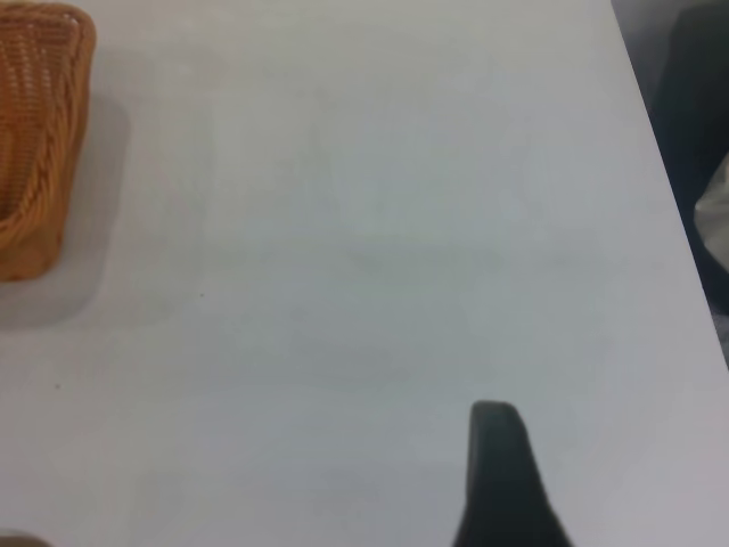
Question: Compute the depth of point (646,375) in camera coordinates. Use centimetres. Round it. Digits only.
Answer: 46

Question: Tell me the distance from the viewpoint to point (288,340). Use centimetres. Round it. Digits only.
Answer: 46

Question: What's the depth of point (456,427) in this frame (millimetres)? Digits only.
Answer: 435

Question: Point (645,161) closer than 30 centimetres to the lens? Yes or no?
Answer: No.

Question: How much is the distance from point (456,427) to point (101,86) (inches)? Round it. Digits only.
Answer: 15

